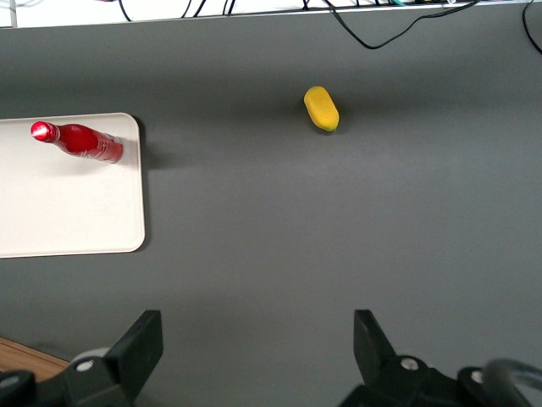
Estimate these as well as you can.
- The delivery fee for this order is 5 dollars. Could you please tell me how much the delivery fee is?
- The delivery fee is 5 dollars.
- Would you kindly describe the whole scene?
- A grey surface is seen from above, with a pale tray on the left and a small yellow object near the top. Black gripper parts reach in along the bottom edge, and dark cables run along the top.
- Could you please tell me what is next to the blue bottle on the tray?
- The bottle is red, not blue.
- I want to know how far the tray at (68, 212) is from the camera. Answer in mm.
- 632 millimetres.
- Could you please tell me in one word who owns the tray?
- Unknown
